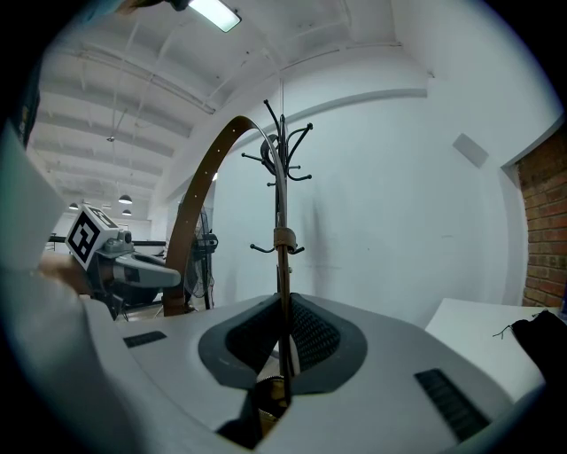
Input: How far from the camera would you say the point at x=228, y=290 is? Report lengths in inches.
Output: 49.7 inches
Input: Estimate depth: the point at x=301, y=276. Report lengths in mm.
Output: 885 millimetres
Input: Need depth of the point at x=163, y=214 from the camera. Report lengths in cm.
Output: 301.0 centimetres
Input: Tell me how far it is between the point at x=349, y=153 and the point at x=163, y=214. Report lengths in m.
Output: 4.460 metres
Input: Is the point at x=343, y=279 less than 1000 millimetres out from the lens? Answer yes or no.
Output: Yes
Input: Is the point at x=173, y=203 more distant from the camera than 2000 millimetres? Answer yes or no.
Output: Yes
